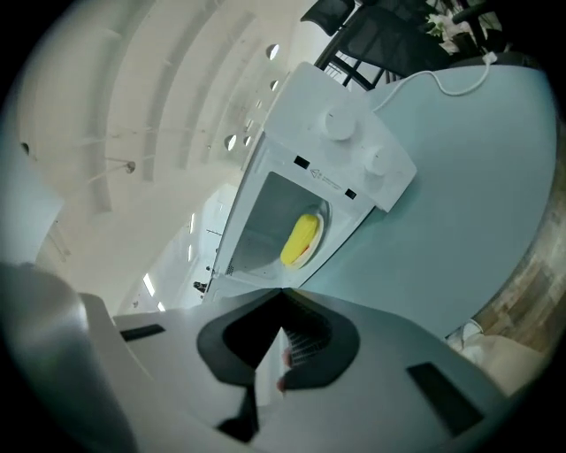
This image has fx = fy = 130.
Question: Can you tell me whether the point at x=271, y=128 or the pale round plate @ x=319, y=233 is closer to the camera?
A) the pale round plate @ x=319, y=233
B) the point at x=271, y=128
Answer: B) the point at x=271, y=128

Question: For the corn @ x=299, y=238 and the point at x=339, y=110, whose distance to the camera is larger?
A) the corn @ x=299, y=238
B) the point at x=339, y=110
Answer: A) the corn @ x=299, y=238

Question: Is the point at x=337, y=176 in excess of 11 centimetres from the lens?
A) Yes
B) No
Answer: A) Yes

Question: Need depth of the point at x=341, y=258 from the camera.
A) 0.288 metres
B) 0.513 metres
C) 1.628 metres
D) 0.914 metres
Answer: A) 0.288 metres

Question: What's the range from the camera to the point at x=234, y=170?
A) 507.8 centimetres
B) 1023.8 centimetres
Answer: A) 507.8 centimetres

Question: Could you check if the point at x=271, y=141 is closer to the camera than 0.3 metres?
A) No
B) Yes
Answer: B) Yes

